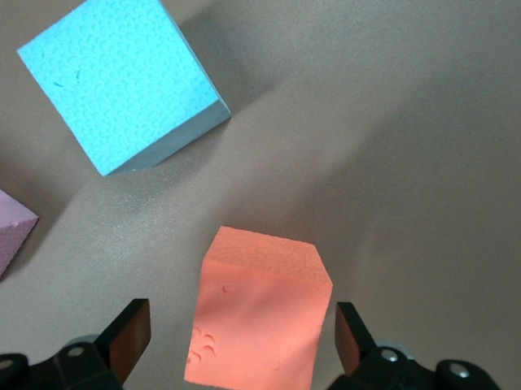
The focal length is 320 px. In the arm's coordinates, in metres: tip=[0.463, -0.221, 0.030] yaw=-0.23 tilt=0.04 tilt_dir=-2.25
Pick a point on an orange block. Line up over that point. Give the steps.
Orange block: at (260, 317)
Spot straight below the gripper: (243, 317)
Offset right in the image ≈ 0.010 m
Offset up in the image ≈ 0.011 m
Image right, in the arm's axes = (cos(yaw), sin(yaw)) = (cos(-0.23), sin(-0.23)) = (0.974, -0.228)
Image up, in the arm's axes = (-sin(yaw), cos(yaw)) = (0.228, 0.974)
Move = offset right × image right + offset up × image up = 0.010 × (0.974, -0.228) + 0.011 × (0.228, 0.974) = (0.012, 0.008) m
Target = tip + move = (0.463, -0.221) + (0.012, 0.008) = (0.475, -0.213) m
Distance to move = √(0.012² + 0.008²) = 0.014 m
Lined up already (within 0.02 m)? 0.014 < 0.02, so yes
